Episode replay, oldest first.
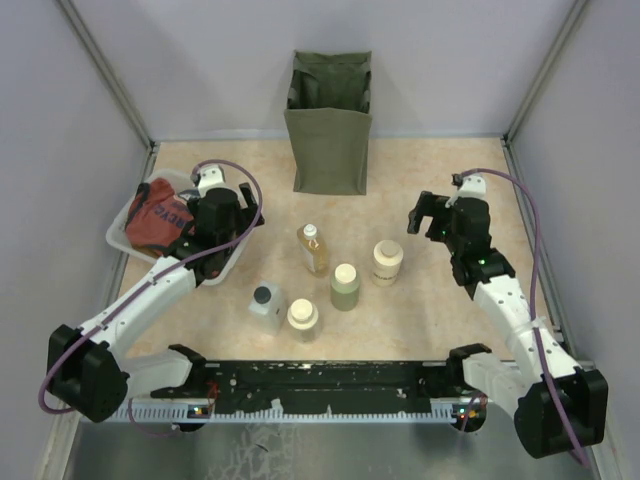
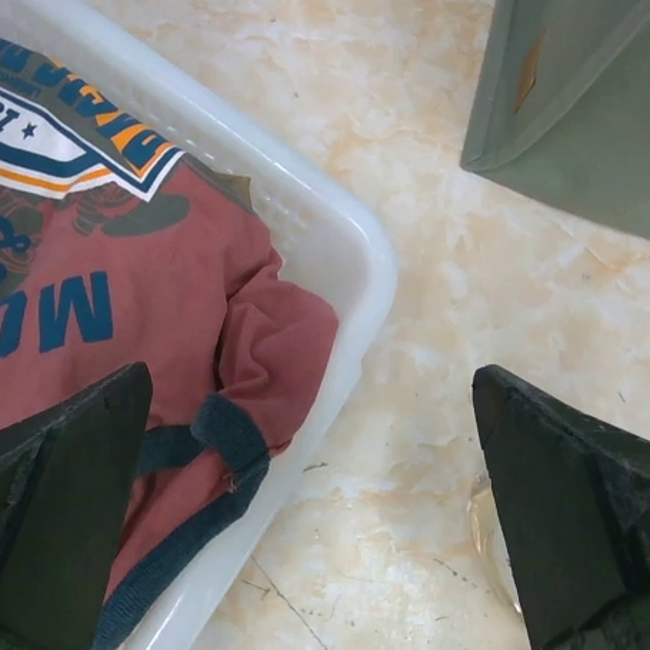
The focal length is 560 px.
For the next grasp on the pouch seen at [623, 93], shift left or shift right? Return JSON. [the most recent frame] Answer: {"answer": "right"}
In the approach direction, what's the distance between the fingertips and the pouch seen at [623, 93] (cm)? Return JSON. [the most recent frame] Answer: {"answer_cm": 19.0}
